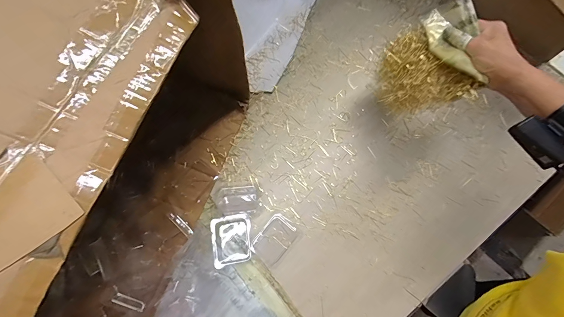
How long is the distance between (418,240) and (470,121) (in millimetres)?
280

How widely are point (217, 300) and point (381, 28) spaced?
0.698 metres

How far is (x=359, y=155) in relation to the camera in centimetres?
60.6

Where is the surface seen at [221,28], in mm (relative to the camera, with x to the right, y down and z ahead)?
(-97, -208, 466)

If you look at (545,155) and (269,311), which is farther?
(269,311)

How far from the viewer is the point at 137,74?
1.100ft

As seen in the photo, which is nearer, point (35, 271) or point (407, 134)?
point (35, 271)

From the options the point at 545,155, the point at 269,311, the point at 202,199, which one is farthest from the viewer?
the point at 202,199

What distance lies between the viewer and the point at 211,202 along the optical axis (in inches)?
23.46

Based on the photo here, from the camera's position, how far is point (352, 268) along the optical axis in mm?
549

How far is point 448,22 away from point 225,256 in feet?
1.835

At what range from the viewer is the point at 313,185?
0.591m

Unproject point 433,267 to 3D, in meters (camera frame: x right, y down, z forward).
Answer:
(0.278, 0.199, 0.536)

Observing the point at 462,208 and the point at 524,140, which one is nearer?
the point at 524,140

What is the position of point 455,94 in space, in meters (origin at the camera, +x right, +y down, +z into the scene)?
(0.263, -0.097, 0.443)

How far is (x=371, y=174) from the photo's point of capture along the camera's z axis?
0.594 metres

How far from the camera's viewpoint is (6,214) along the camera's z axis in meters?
0.279

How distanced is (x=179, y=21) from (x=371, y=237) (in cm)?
48.1

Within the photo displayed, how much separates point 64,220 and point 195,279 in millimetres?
305

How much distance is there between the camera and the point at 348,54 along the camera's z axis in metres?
0.682

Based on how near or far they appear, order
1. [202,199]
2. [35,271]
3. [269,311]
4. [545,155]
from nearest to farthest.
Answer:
[35,271]
[545,155]
[269,311]
[202,199]

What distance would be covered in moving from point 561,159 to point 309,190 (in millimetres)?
378

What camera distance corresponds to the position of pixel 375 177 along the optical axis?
59.2 centimetres
